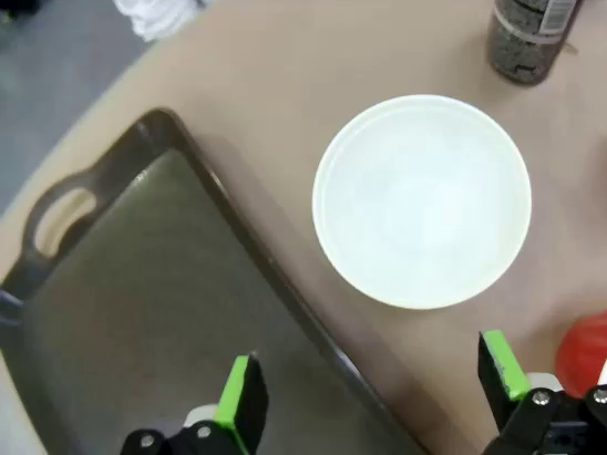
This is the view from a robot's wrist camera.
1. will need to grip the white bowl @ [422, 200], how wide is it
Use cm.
11.0 cm
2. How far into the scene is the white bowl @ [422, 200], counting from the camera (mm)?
238 mm
